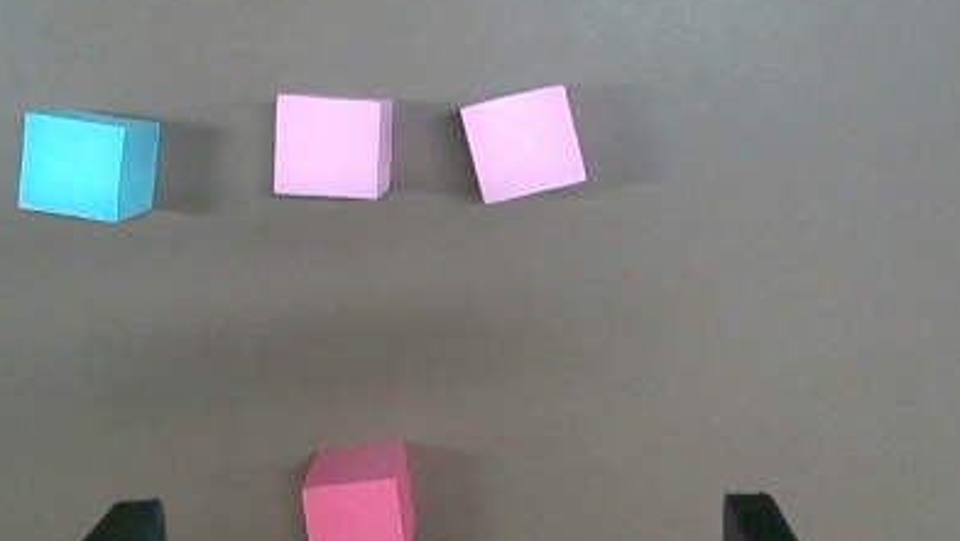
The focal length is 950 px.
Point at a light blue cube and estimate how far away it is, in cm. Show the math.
Position in the image: (89, 162)
Opposite edges: (83, 217), (93, 115)
Size in the image = sqrt((93 - 83)^2 + (217 - 115)^2) = 102 px
Real size: about 6.2 cm
Depth = focal length * real size / size in the image = 950 * 6.2 / 102 = 57.7 cm
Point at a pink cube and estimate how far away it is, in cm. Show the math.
Position in the image: (361, 517)
Opposite edges: (304, 516), (413, 503)
Size in the image = sqrt((413 - 304)^2 + (516 - 503)^2) = 110 px
Real size: about 6.8 cm
Depth = focal length * real size / size in the image = 950 * 6.8 / 110 = 58.7 cm
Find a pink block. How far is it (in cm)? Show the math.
Position in the image: (522, 138)
Opposite edges: (473, 156), (573, 132)
Size in the image = sqrt((573 - 473)^2 + (156 - 132)^2) = 103 px
Real size: about 6.1 cm
Depth = focal length * real size / size in the image = 950 * 6.1 / 103 = 56.3 cm
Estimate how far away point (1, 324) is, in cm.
63.6
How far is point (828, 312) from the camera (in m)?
0.626
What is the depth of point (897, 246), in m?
0.622
